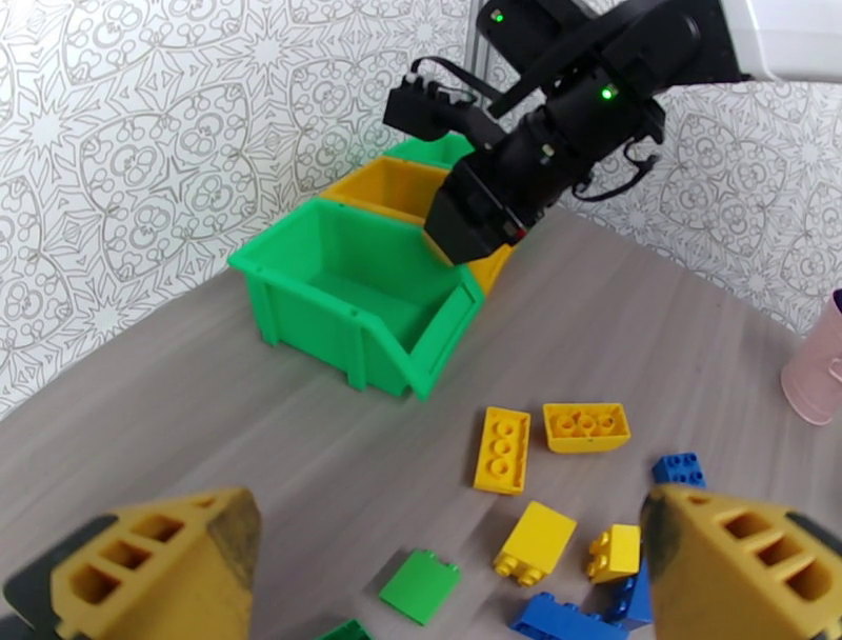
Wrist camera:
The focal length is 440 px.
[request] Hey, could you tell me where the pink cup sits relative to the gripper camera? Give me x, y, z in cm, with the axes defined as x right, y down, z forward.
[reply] (37.3, 7.8, 31.8)
